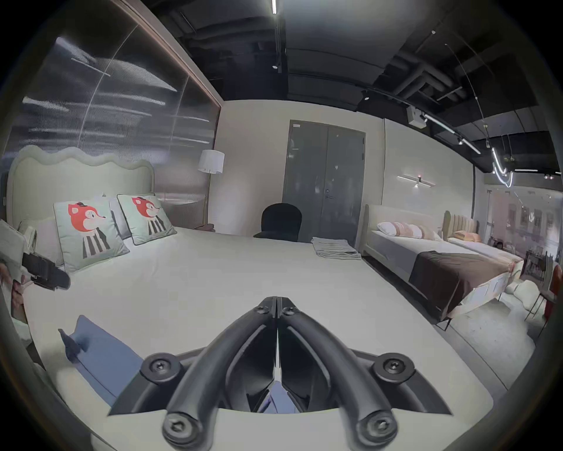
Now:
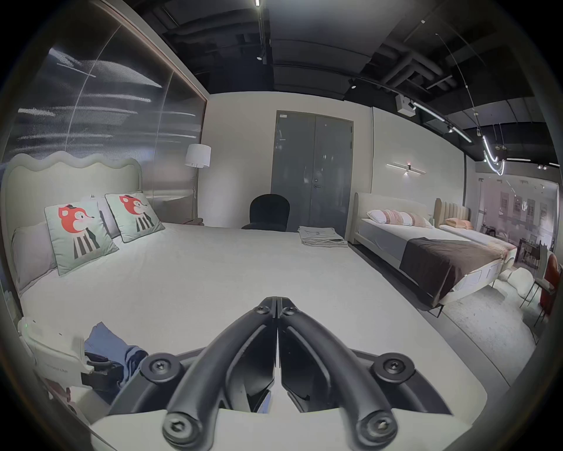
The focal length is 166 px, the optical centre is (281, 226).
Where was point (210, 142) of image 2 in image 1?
[224, 148]
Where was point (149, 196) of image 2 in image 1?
[161, 198]
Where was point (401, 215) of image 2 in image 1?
[411, 227]
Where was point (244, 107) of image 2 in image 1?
[258, 115]
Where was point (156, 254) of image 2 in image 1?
[168, 259]
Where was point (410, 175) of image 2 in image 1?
[420, 187]
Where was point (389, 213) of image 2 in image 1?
[399, 226]
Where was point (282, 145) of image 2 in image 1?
[294, 154]
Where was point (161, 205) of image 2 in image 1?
[172, 209]
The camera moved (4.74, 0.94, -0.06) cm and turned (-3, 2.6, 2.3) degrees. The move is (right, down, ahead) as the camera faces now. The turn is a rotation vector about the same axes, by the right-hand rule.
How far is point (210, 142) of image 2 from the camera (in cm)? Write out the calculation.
Match in image 1: (224, 148)
Lens distortion: too large to triangulate
Estimated depth ≈ 259.2 cm
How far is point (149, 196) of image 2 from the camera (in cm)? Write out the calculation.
Match in image 1: (161, 198)
Lens distortion: too large to triangulate
Estimated depth ≈ 154.3 cm
